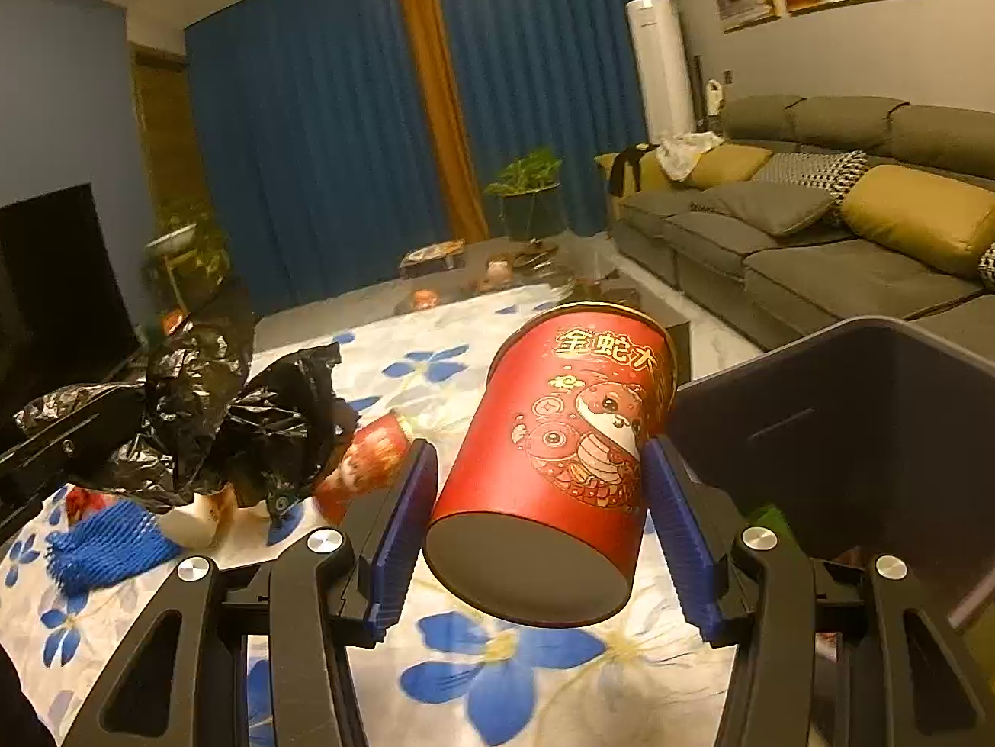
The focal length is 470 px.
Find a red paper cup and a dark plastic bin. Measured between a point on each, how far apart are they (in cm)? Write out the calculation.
Red paper cup: at (535, 529), depth ≈ 9.1 cm
Dark plastic bin: at (883, 436), depth ≈ 31.4 cm
Difference in the image plane ≈ 29.4 cm
Depth difference = 31.4 - 9.1 = 22.3 cm
Distance = sqrt(difference in the image plane^2 + depth difference^2) = sqrt(29.4^2 + 22.3^2) = 36.9 cm
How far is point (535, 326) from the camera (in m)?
0.15
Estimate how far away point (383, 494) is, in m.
0.09
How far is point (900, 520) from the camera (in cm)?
30.0
